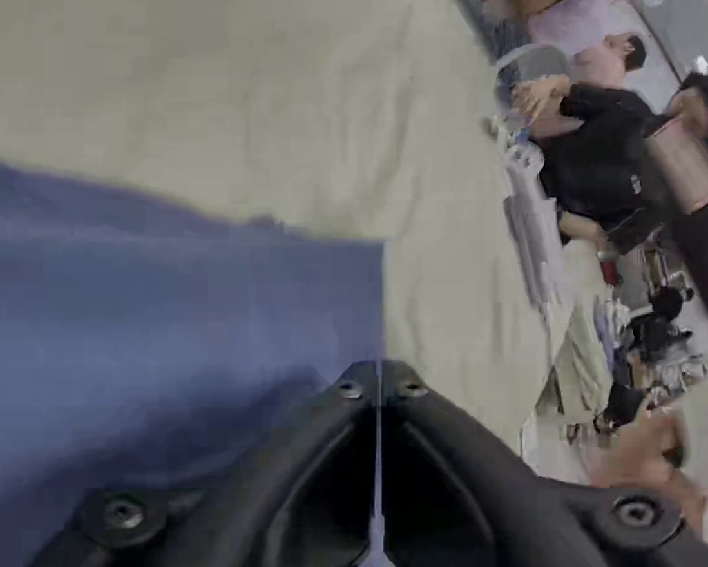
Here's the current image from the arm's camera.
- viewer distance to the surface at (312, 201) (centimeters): 20.0
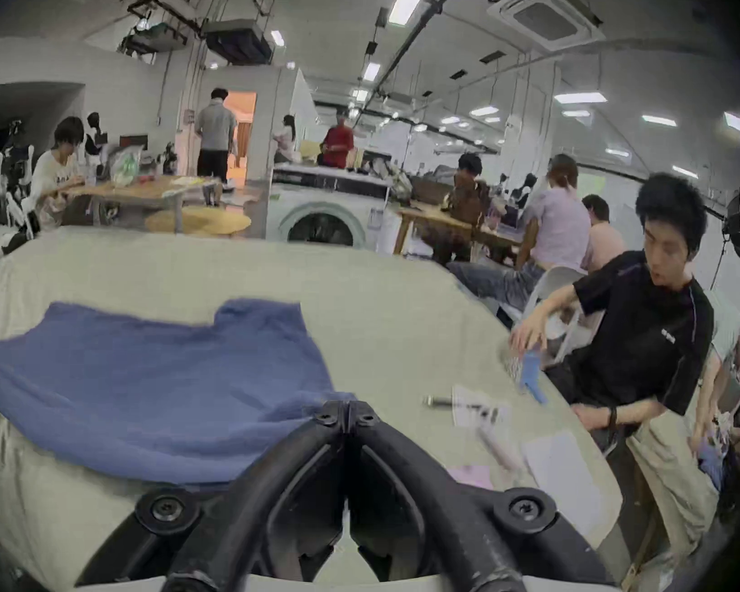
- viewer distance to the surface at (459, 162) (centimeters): 193.9
